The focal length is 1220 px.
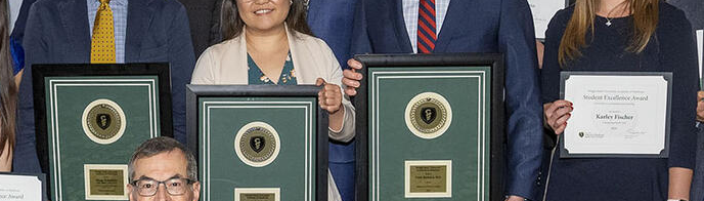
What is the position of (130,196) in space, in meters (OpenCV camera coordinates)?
(-0.64, 0.28, 3.49)

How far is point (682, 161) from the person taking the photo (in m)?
4.12

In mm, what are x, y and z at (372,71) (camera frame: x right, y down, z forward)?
(63, -92, 3847)

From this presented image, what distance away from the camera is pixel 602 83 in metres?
4.02

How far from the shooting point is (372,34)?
13.5 ft

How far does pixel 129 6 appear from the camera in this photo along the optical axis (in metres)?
4.27

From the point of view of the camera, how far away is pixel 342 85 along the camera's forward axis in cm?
402

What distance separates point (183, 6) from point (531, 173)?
139cm

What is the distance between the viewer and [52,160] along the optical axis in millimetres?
3974

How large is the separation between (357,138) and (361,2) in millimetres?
516

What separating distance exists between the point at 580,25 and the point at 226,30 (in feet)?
3.81

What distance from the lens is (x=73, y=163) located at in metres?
3.97

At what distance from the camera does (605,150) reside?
404 cm

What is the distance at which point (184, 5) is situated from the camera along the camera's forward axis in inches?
190

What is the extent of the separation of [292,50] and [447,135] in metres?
0.57

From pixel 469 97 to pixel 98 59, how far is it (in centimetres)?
132

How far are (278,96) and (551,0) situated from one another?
1.36m

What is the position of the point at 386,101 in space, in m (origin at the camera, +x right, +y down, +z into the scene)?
(0.11, 0.00, 3.88)
